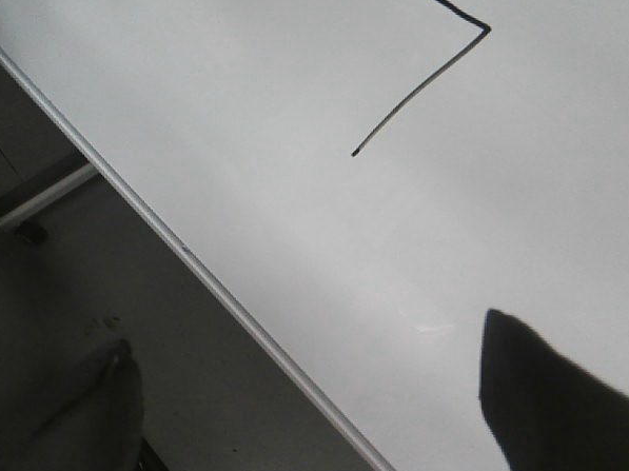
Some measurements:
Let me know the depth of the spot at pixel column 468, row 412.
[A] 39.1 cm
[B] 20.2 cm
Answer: [A] 39.1 cm
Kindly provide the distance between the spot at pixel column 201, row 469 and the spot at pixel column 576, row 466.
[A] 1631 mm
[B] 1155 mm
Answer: [B] 1155 mm
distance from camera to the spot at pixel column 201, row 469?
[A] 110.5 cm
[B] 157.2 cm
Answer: [A] 110.5 cm
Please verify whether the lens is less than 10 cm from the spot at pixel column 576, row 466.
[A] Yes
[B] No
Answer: [A] Yes
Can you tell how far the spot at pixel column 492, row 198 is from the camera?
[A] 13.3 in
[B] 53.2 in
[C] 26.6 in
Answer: [A] 13.3 in
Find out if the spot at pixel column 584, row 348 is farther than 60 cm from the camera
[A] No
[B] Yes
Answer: [A] No
